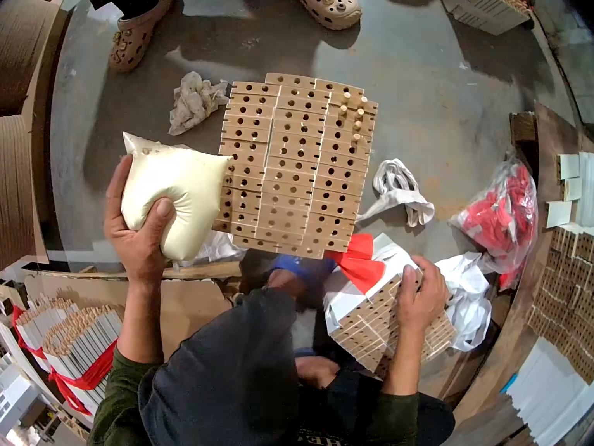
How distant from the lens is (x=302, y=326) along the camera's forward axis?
0.566 metres

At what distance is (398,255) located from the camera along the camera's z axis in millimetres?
400

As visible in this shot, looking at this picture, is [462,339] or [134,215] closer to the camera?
[134,215]

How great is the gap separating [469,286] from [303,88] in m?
0.557

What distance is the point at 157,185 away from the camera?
0.596 ft

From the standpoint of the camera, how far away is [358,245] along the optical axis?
0.362 meters

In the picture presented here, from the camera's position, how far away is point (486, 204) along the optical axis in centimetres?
41.0

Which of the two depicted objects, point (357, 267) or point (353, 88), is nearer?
point (353, 88)

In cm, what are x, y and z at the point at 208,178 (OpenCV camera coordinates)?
(-8.4, -4.3, 21.5)

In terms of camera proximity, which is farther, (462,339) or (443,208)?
(462,339)

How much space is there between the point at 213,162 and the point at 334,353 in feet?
1.877

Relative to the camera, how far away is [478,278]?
45.2cm

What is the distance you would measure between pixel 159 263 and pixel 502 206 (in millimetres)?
629

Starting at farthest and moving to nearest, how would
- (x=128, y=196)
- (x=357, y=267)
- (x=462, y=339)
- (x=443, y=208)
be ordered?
(x=462, y=339), (x=443, y=208), (x=357, y=267), (x=128, y=196)

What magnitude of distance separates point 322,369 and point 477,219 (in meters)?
0.509

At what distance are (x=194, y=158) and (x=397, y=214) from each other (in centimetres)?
42.5

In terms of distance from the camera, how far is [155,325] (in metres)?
0.240

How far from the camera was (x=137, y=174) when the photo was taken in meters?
0.176

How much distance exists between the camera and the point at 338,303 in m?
0.392

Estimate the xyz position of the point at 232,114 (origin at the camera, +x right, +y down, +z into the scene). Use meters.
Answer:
(-0.077, -0.134, 0.263)

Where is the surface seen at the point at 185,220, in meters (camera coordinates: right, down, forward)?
(-0.106, -0.003, 0.208)

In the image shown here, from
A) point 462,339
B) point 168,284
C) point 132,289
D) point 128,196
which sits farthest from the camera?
point 462,339

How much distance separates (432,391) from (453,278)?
608mm
